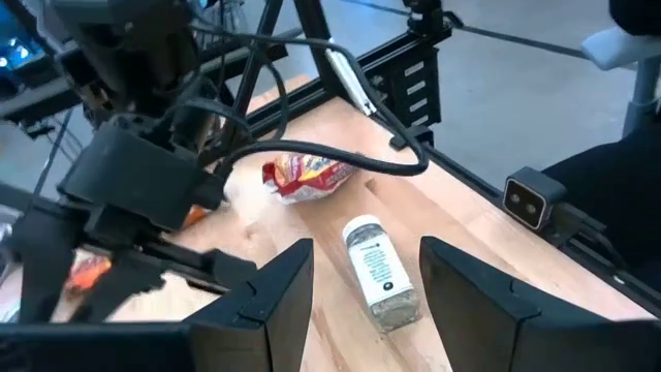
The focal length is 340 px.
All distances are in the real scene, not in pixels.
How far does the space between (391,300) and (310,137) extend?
0.351 meters

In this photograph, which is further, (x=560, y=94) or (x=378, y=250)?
(x=560, y=94)

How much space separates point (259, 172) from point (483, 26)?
103.56 inches

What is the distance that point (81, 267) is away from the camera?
45.6 centimetres

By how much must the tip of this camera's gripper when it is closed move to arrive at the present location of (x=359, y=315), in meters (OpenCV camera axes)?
(0.016, 0.103, 0.212)

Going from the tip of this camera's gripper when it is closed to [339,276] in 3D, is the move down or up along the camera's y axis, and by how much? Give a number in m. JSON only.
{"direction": "down", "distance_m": 0.074}

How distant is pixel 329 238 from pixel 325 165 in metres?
0.087

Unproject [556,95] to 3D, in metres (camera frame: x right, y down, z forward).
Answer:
(1.166, -0.490, 1.732)

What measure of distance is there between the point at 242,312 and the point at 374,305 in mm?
240

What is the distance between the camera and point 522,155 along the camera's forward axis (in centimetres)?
151.5

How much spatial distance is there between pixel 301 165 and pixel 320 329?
0.632ft

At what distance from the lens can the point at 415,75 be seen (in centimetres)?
69.0

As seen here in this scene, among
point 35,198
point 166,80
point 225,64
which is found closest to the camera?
point 35,198

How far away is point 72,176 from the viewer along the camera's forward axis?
0.169 metres

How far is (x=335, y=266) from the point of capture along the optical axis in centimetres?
37.1

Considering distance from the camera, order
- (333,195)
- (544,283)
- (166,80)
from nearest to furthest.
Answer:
(166,80)
(544,283)
(333,195)

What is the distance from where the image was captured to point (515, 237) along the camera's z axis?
33.1 centimetres

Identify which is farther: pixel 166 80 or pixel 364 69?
pixel 364 69

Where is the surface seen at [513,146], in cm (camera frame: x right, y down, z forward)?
(85.4, -20.3, 157.2)

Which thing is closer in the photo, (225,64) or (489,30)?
(225,64)

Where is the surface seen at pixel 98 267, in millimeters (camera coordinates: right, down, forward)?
(-319, 106, 450)

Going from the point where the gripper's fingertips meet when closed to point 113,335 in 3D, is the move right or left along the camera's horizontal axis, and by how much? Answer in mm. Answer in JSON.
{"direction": "left", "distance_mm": 34}

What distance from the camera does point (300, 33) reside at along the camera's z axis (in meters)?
0.594

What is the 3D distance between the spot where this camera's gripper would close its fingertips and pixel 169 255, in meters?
0.137

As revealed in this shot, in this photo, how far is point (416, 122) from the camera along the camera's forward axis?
754 mm

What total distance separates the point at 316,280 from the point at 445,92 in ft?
6.397

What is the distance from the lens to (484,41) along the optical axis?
7.694 ft
